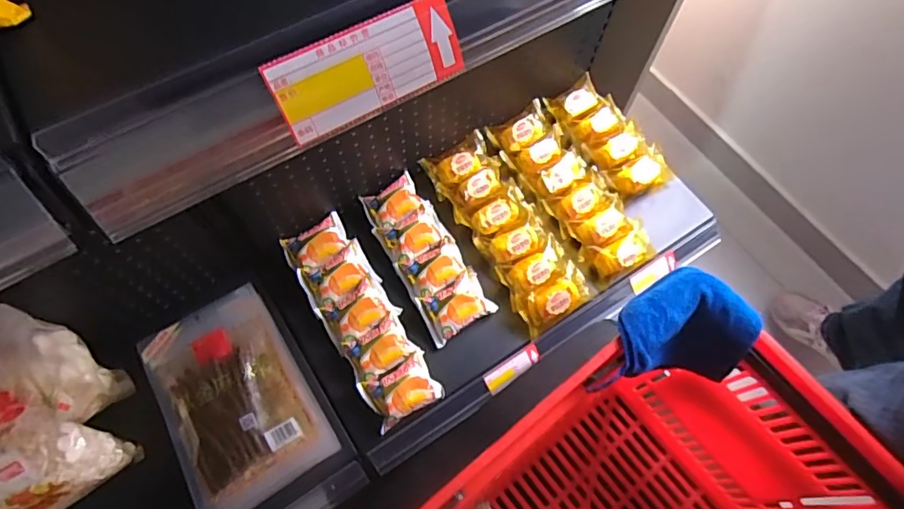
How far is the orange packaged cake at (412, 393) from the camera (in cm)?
72.8
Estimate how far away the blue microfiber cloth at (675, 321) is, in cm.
51.5
